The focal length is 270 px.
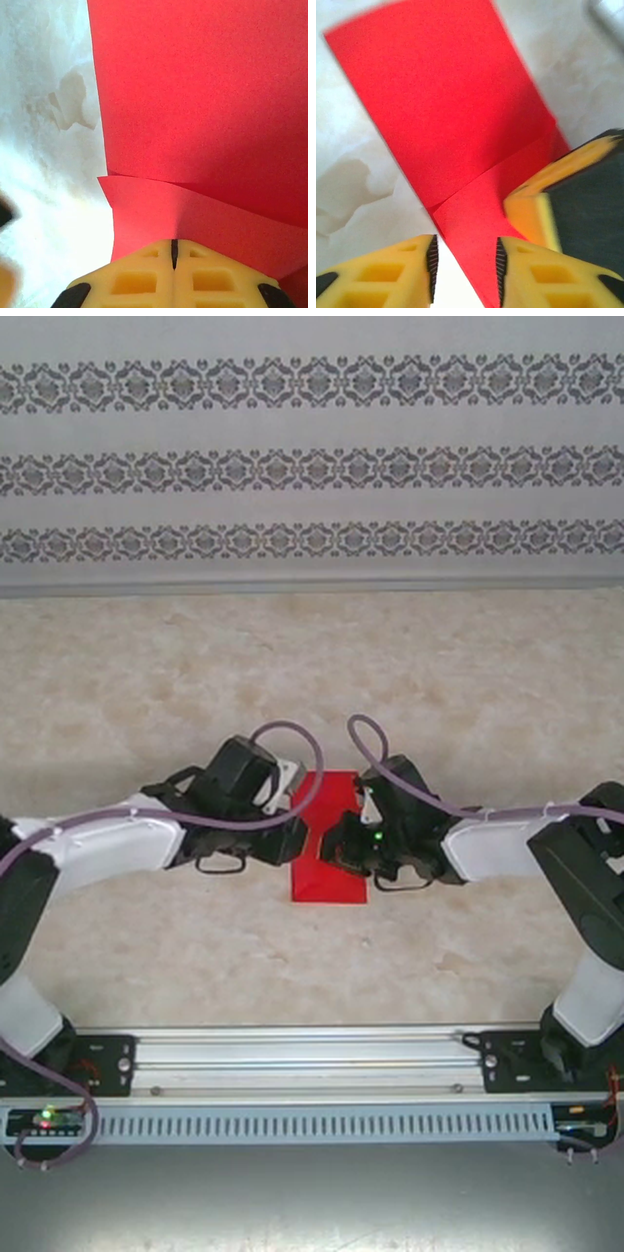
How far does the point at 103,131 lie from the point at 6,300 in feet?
0.220

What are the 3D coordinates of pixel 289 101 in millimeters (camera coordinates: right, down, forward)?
(31, -12, 59)

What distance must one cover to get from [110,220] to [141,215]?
2.7 cm

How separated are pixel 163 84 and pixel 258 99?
33mm

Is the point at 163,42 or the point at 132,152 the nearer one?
the point at 163,42

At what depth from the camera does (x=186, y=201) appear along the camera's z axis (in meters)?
0.088

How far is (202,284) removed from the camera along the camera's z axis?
7.1cm

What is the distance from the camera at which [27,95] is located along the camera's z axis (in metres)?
0.172

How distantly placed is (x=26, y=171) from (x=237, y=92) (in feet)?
0.575

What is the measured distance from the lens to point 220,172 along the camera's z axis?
0.076m

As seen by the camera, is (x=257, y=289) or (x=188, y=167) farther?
(x=188, y=167)

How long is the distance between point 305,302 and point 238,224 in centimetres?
2.5

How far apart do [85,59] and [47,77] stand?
40 millimetres

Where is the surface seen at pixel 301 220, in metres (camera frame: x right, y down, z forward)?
(0.036, 0.016, 0.062)

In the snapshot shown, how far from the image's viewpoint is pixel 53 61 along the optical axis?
0.456 feet

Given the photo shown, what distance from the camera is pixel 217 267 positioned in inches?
2.74

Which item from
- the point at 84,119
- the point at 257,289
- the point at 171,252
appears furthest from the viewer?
the point at 84,119

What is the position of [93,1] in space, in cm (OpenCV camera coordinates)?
(-2.4, -6.0, 10.5)

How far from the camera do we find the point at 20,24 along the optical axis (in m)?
0.161

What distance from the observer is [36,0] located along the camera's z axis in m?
0.140

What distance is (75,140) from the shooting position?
0.137 meters

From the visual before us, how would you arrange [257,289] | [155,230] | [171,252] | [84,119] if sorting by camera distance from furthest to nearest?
1. [84,119]
2. [155,230]
3. [171,252]
4. [257,289]

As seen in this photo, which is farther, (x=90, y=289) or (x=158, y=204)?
(x=158, y=204)
